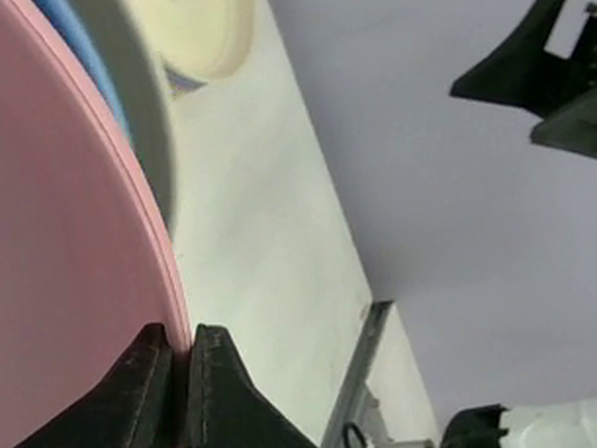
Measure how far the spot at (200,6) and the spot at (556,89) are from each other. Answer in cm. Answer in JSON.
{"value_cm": 29.6}
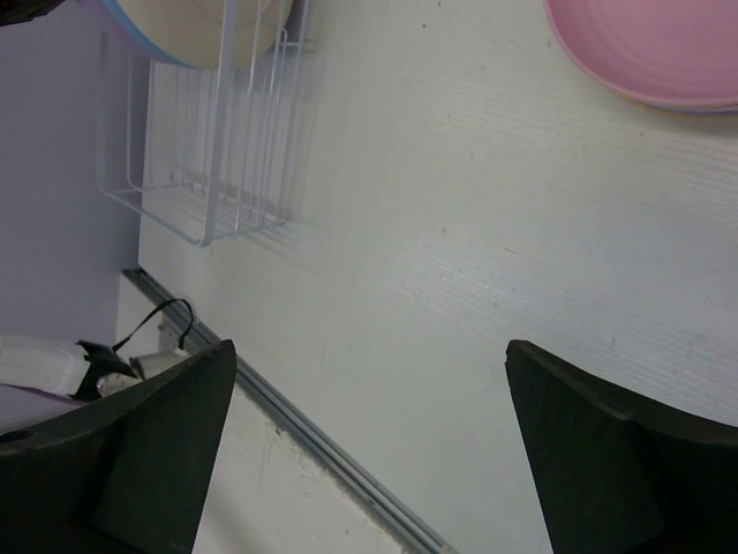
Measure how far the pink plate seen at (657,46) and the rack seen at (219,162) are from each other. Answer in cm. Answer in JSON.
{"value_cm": 35.2}
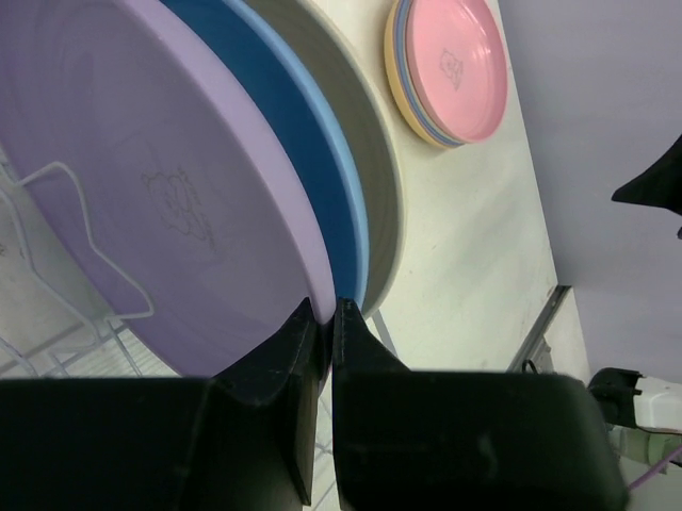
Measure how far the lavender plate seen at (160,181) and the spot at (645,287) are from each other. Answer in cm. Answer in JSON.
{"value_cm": 93.9}
